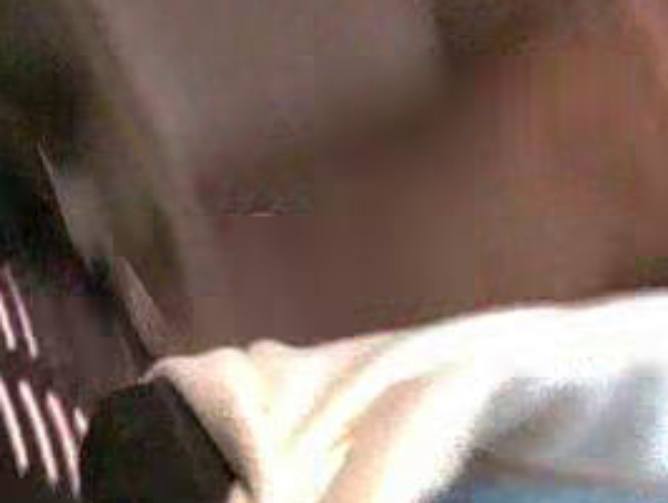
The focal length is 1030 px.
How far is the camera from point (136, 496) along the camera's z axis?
7.1 centimetres

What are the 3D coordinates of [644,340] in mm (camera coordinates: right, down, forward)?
(26, 8, 91)

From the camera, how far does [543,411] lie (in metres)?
0.09

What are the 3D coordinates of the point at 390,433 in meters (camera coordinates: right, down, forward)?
(0.004, 0.014, 0.078)

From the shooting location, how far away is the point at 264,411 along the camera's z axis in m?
0.08

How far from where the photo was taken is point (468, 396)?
0.08m

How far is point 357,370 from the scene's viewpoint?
0.08 metres

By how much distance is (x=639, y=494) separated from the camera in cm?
9.4

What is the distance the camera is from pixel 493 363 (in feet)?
0.28

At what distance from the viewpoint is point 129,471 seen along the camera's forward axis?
0.07 meters

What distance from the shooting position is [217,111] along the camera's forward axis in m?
0.84

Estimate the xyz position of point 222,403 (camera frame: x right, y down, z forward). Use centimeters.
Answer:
(-0.9, 1.2, 8.1)
